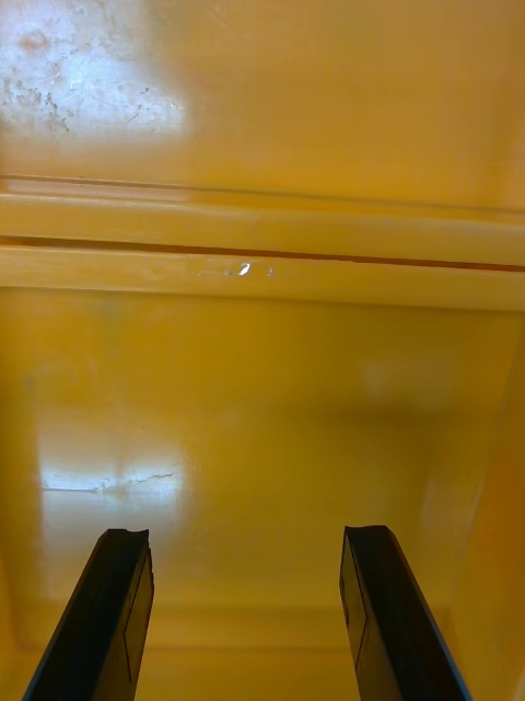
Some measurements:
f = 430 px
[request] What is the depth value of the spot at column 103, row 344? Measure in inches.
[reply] approximately 9.1 inches
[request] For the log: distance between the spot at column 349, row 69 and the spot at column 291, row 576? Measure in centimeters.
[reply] approximately 29.5 centimeters
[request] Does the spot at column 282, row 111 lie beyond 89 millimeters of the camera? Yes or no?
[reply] yes
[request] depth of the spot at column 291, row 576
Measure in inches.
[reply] approximately 11.2 inches
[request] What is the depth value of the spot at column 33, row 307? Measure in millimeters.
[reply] approximately 223 millimeters
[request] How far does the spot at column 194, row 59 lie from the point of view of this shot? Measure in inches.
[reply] approximately 7.4 inches
